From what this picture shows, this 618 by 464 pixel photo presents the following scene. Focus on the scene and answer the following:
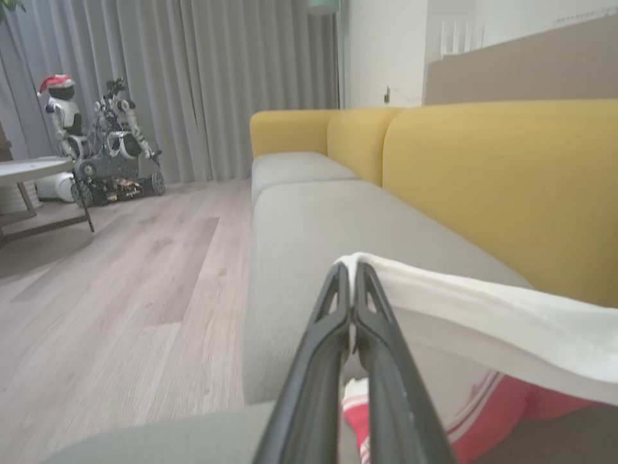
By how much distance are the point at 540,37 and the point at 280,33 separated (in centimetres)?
282.1

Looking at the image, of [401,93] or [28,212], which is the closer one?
[401,93]

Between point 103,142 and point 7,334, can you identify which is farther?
point 103,142

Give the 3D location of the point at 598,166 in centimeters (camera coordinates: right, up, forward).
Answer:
(49.0, 11.4, 47.0)

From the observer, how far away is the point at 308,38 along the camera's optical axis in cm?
321.3

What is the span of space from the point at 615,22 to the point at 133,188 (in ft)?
10.190

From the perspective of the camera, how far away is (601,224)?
464 millimetres

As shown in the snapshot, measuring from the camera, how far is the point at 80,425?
2.488 feet

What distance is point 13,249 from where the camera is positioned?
1.889m

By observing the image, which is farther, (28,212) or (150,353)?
(28,212)

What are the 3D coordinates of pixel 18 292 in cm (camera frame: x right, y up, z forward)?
(-120.8, -25.5, 140.1)

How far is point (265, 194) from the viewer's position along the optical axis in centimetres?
134.1

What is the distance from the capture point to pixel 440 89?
1.489 metres

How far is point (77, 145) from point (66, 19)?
110.7 centimetres

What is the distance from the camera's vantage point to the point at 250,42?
10.404ft

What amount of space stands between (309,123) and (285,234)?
1.975 meters

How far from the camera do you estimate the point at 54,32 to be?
2.940 meters
